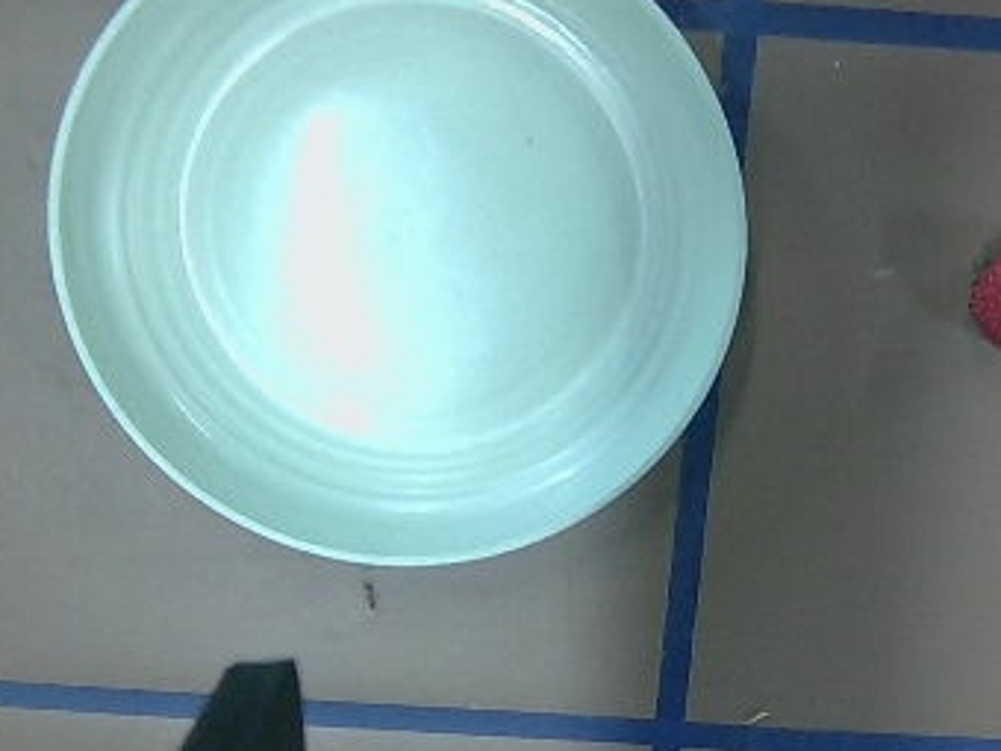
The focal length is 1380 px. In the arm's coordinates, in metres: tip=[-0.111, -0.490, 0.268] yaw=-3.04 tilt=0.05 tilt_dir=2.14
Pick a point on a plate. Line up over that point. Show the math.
Plate: pixel (398, 228)
Where the gripper would land: (651, 273)
Offset right in the picture ≈ -0.076 m
Offset up in the picture ≈ 0.014 m
Picture right, in the arm's axes = (cos(yaw), sin(yaw)) = (cos(-3.04), sin(-3.04)) = (-0.995, -0.101)
Picture up, in the arm's axes = (-sin(yaw), cos(yaw)) = (0.101, -0.995)
Move = offset right × picture right + offset up × picture up = -0.076 × (-0.995, -0.101) + 0.014 × (0.101, -0.995) = (0.077, -0.006) m
Target = tip + move = (-0.111, -0.490) + (0.077, -0.006) = (-0.034, -0.496) m
Distance to move = √(0.077² + (-0.006)²) = 0.077 m
Lined up before the move (within 0.02 m)? 0.077 ≥ 0.02, so no
